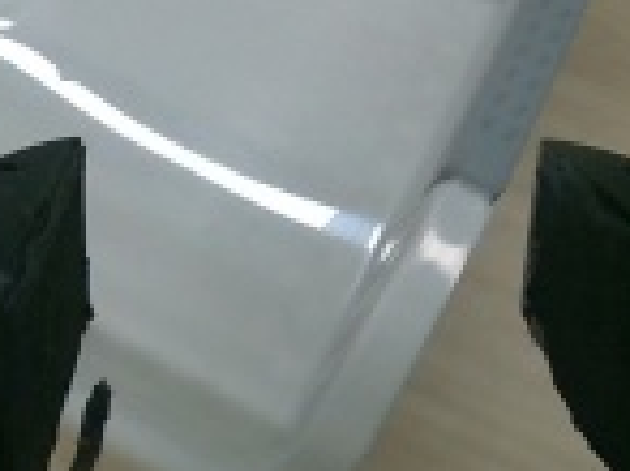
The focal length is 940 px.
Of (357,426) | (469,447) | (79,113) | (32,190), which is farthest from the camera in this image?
(79,113)

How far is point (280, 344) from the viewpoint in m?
0.235

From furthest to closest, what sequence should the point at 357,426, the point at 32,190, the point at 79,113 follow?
the point at 79,113, the point at 357,426, the point at 32,190

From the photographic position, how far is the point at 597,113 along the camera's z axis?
0.880ft

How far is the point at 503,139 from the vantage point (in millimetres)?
167

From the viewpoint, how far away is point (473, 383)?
235 millimetres

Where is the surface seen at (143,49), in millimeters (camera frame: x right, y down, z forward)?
(-51, -55, 267)

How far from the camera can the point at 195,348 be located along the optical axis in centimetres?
23.3

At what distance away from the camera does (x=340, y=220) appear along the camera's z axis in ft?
0.819

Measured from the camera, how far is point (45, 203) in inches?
3.28

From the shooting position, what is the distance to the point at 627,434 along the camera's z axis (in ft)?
0.280

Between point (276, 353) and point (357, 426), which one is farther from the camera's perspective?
point (276, 353)

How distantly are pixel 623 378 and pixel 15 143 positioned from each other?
20.3cm

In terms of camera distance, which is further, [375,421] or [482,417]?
[482,417]

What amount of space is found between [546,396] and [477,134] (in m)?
0.092

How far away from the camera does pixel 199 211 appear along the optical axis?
9.76 inches

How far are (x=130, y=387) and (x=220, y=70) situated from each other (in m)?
0.094

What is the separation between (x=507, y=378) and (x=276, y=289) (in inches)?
2.37

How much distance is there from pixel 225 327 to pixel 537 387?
7.7 centimetres

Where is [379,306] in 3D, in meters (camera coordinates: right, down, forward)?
(0.010, 0.011, 0.154)

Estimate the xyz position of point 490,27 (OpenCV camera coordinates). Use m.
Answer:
(0.051, -0.061, 0.276)

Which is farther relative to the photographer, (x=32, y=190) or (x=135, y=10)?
(x=135, y=10)

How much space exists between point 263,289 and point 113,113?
67mm
